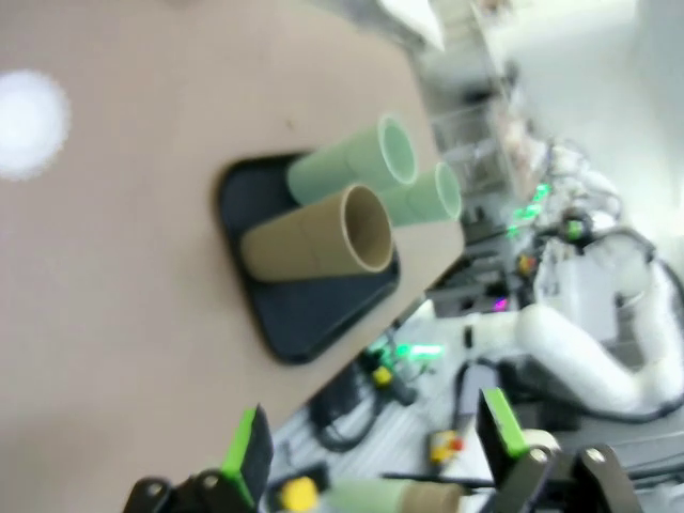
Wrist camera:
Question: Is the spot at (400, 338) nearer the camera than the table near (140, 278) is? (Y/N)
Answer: N.

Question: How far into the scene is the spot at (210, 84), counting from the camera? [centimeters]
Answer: Approximately 42.3 centimeters.

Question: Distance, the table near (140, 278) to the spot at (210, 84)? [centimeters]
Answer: Approximately 24.7 centimeters.

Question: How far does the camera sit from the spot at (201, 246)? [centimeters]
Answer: Depth: 39.9 centimeters.

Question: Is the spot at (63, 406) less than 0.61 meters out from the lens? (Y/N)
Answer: Y.

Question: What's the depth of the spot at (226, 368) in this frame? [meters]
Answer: Roughly 0.402 meters from the viewpoint.

